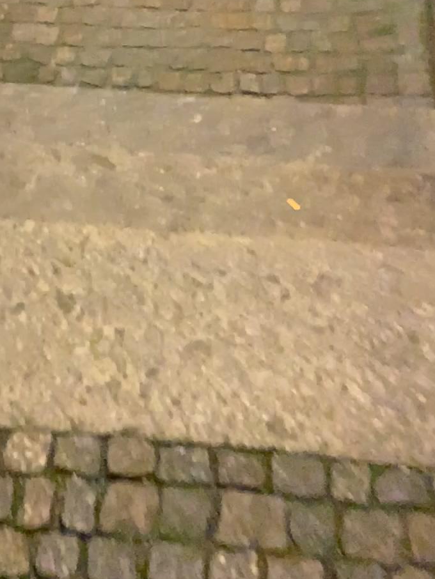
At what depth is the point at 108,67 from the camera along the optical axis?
7.96ft

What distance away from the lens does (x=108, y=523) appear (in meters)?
1.26

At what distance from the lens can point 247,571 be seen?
1234 millimetres

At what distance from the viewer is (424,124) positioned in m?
2.25

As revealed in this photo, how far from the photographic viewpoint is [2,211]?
1.73 metres

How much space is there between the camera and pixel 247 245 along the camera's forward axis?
1571 mm

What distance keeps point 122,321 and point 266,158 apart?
695 mm

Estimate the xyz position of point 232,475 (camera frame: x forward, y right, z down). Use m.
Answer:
(1.31, 0.02, 0.23)

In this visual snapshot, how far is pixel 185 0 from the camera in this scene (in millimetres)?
2615

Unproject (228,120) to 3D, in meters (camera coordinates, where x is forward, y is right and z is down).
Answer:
(2.20, 0.02, -0.37)

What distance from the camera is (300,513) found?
4.22ft

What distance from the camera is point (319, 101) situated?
236 centimetres

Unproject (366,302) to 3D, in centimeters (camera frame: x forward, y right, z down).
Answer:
(148, 21, 2)
